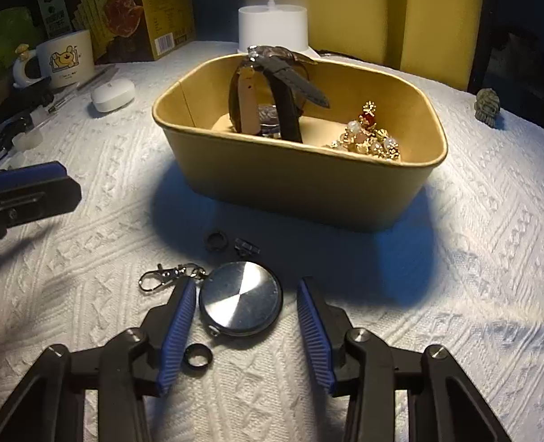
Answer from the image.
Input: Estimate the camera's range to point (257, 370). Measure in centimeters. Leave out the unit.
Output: 11
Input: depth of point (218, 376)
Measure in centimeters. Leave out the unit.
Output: 10
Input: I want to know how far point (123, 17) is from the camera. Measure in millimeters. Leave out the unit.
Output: 281
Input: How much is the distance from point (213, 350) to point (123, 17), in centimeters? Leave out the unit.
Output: 45
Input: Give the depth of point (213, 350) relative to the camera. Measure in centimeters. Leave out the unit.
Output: 11
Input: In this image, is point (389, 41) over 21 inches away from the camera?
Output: No.
